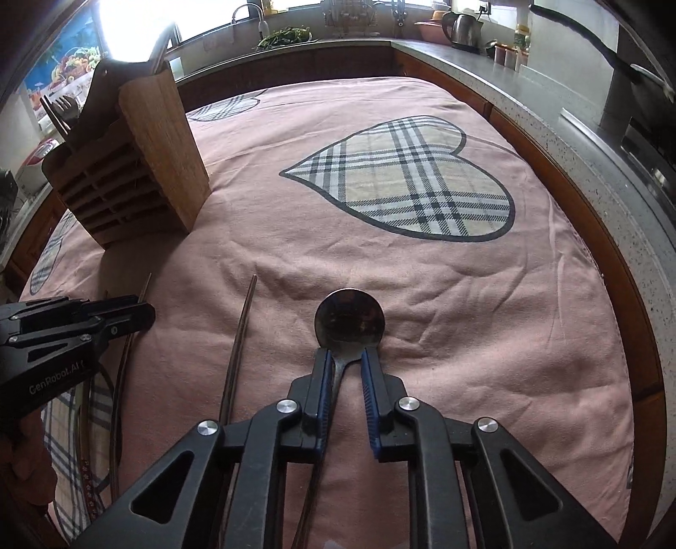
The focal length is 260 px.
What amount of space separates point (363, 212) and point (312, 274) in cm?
6.1

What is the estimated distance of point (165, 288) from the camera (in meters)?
0.16

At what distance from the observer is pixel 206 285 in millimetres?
154

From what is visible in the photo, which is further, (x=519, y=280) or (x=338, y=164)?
(x=338, y=164)

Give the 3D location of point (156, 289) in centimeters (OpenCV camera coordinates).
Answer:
(-13.9, 0.0, 15.6)

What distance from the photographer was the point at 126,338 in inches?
5.33

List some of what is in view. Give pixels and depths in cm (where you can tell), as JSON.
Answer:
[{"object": "metal spoon", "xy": [350, 322], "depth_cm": 12.5}, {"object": "countertop", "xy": [550, 118]}, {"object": "kettle", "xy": [462, 24]}, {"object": "pink tablecloth", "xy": [423, 296], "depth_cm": 13.6}]

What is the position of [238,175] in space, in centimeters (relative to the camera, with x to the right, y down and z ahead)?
(-10.5, -11.4, 22.5)

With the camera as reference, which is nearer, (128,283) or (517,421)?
(517,421)

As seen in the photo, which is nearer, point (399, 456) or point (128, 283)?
point (399, 456)

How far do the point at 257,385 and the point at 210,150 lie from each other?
0.30 metres

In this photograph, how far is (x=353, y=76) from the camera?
0.92m

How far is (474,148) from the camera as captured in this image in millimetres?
215

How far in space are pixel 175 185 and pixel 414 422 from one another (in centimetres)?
21.9

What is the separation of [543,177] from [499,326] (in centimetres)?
22.9

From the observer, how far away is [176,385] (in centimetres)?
11.9

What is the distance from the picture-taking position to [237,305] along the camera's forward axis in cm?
14.4

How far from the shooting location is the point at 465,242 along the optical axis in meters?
0.15
